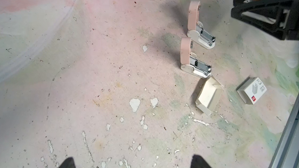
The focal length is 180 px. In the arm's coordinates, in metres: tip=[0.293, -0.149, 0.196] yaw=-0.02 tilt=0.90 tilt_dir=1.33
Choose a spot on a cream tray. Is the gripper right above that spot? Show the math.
Cream tray: pixel (209, 96)
Going straight down, the gripper lands at: (95, 150)
Error right in the image: about 0.198 m
Error up in the image: about 0.081 m
Image right, in the arm's axes = (cos(yaw), sin(yaw)) = (cos(-0.02), sin(-0.02)) = (1.000, -0.020)
Image up, in the arm's axes = (-sin(yaw), cos(yaw)) = (0.020, 1.000)
Move = error right * image right + error up * image up = 0.198 * (1.000, -0.020) + 0.081 * (0.020, 1.000) = (0.200, 0.077) m
Target = tip + move = (0.293, -0.149) + (0.200, 0.077) = (0.493, -0.072) m
Length of the move = sqrt(0.200^2 + 0.077^2) = 0.214 m
Lined up (within 0.02 m)? 0.214 >= 0.02, so no
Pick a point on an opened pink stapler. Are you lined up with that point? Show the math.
Opened pink stapler: pixel (193, 59)
Going straight down, the gripper lands at: (95, 150)
Error right in the image: about 0.164 m
Error up in the image: about 0.140 m
Image right, in the arm's axes = (cos(yaw), sin(yaw)) = (cos(-0.02), sin(-0.02)) = (1.000, -0.020)
Image up, in the arm's axes = (-sin(yaw), cos(yaw)) = (0.020, 1.000)
Move = error right * image right + error up * image up = 0.164 * (1.000, -0.020) + 0.140 * (0.020, 1.000) = (0.167, 0.137) m
Target = tip + move = (0.293, -0.149) + (0.167, 0.137) = (0.460, -0.012) m
Length of the move = sqrt(0.167^2 + 0.137^2) = 0.216 m
Lined up (within 0.02 m)? 0.216 >= 0.02, so no
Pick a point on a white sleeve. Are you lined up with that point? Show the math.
White sleeve: pixel (252, 90)
Going straight down, the gripper lands at: (95, 150)
Error right in the image: about 0.298 m
Error up in the image: about 0.096 m
Image right, in the arm's axes = (cos(yaw), sin(yaw)) = (cos(-0.02), sin(-0.02)) = (1.000, -0.020)
Image up, in the arm's axes = (-sin(yaw), cos(yaw)) = (0.020, 1.000)
Move = error right * image right + error up * image up = 0.298 * (1.000, -0.020) + 0.096 * (0.020, 1.000) = (0.300, 0.090) m
Target = tip + move = (0.293, -0.149) + (0.300, 0.090) = (0.593, -0.059) m
Length of the move = sqrt(0.300^2 + 0.090^2) = 0.313 m
Lined up (within 0.02 m)? 0.313 >= 0.02, so no
